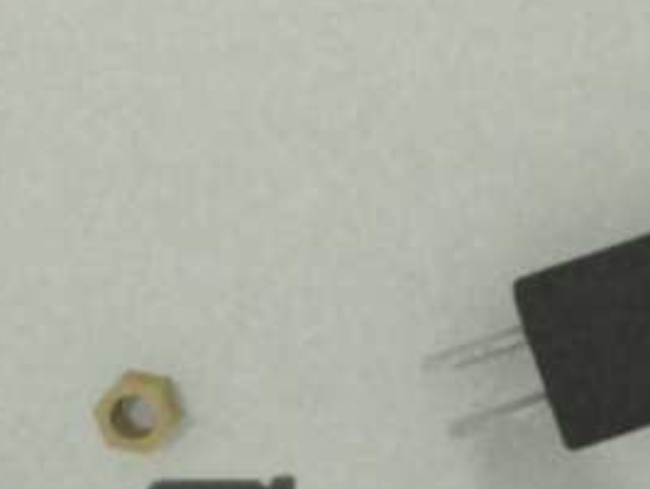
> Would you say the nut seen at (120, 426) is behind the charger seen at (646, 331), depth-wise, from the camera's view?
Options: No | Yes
Yes
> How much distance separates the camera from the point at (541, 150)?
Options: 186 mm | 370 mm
186 mm
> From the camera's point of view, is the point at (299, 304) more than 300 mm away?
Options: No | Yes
No
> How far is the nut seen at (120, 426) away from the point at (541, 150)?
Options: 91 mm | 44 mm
91 mm
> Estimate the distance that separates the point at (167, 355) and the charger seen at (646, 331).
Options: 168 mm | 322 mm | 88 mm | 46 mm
88 mm
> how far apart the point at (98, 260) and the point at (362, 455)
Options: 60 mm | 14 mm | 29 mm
60 mm
